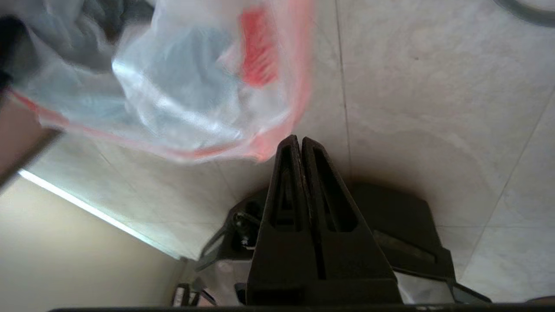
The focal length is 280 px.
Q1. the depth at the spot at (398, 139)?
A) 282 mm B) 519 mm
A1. B)

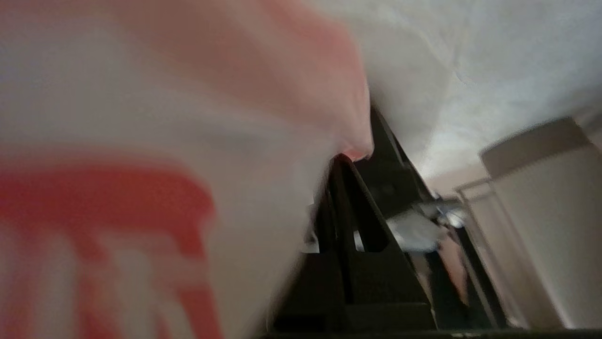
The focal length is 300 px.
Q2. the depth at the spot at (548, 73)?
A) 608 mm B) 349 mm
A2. A)

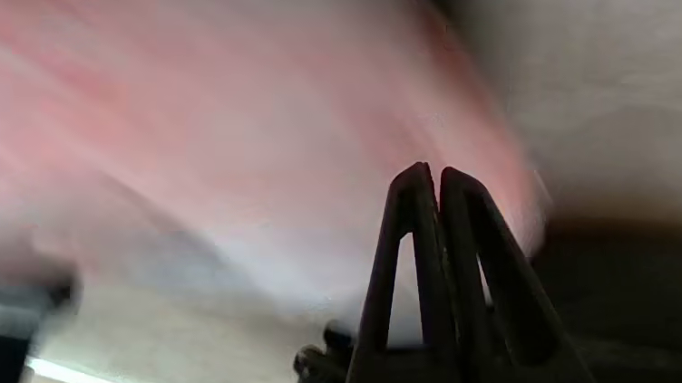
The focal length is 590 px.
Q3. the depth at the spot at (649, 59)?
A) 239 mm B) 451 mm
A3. B)

